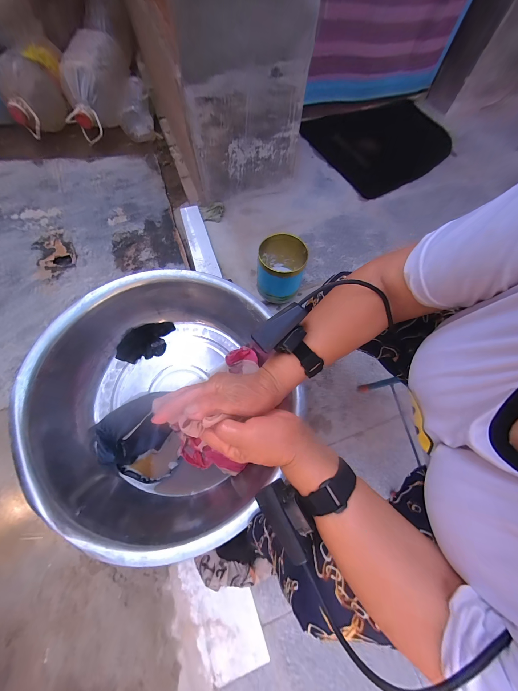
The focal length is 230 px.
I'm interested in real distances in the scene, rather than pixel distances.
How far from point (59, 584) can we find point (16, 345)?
0.712m

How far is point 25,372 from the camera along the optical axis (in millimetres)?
547

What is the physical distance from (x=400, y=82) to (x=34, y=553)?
2124 millimetres

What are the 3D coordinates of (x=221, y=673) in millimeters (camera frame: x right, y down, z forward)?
(-85, 745, 531)

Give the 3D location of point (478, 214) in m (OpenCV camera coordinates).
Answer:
(0.184, -0.110, 0.195)

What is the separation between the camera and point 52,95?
110.9 cm

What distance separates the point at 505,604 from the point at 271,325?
0.922ft

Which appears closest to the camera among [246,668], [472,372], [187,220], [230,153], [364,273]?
[472,372]

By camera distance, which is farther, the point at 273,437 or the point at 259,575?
the point at 259,575

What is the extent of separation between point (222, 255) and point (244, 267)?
93 mm

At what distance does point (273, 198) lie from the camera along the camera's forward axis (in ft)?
3.175

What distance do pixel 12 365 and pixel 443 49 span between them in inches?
83.72

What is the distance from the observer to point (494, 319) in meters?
0.192

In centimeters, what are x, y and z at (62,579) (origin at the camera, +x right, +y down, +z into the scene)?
(-48.7, 57.9, 57.9)

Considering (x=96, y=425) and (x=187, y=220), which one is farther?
(x=187, y=220)

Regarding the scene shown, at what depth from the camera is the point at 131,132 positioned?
1179 mm

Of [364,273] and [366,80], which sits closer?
[364,273]

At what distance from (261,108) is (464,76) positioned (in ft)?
4.158

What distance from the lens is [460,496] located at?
19.4 centimetres

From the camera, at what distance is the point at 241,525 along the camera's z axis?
1.657 ft

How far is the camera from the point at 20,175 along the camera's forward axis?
100.7cm

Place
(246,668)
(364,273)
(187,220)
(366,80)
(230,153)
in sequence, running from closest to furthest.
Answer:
(364,273), (246,668), (230,153), (187,220), (366,80)

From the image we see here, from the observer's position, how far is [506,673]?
0.476ft
